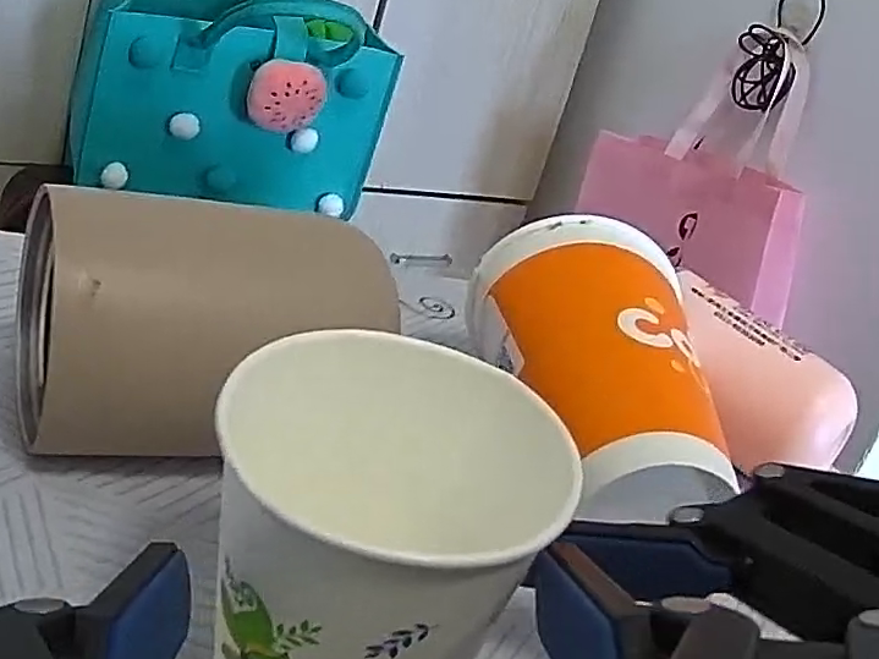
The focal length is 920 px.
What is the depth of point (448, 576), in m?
0.14
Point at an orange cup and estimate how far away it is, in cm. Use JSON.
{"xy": [576, 303], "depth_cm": 29.8}
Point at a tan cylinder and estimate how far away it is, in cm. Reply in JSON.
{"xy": [142, 297], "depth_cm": 22.1}
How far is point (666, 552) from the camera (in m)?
0.18
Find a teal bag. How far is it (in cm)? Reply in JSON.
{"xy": [209, 93], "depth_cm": 77.6}
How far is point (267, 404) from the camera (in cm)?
16.7
